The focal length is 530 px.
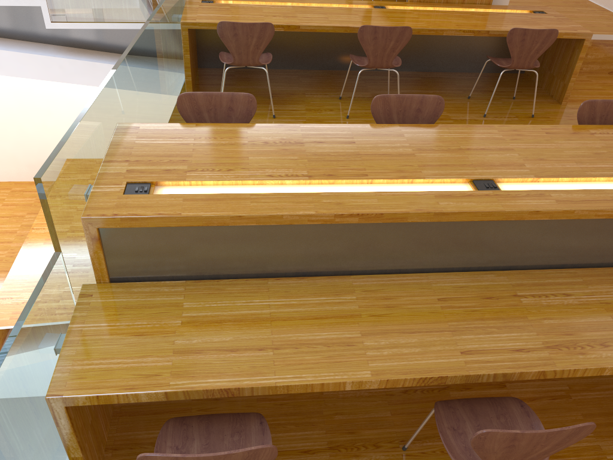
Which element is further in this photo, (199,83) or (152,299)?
(199,83)

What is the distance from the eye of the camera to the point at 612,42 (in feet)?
16.6

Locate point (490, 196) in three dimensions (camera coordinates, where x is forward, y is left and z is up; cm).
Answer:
(215, -75, 14)

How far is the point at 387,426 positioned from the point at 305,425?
36 cm

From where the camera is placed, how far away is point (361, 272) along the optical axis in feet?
7.24

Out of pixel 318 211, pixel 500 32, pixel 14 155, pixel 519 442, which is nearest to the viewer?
pixel 519 442

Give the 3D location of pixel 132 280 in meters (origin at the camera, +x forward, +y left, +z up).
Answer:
(2.10, 0.69, -0.20)

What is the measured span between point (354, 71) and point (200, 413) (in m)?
3.53

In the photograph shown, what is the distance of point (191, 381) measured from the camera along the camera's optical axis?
173cm

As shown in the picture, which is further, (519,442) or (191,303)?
(191,303)

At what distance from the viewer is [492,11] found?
4601 millimetres

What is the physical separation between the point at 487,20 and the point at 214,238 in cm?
339

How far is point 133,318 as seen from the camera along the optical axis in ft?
6.34

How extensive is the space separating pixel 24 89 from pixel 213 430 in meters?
8.22

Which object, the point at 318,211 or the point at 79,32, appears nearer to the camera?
the point at 318,211

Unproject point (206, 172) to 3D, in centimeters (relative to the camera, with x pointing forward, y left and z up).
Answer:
(217, 41, 24)

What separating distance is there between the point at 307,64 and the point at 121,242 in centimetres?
331

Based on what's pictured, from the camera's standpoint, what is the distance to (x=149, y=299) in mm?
2014

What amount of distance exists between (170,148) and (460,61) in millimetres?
3556

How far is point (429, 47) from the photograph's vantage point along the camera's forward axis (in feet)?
15.9

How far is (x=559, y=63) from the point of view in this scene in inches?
179

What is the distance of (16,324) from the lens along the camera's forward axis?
1.67 meters

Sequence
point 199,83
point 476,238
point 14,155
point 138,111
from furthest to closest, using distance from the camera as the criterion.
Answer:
point 14,155, point 199,83, point 138,111, point 476,238
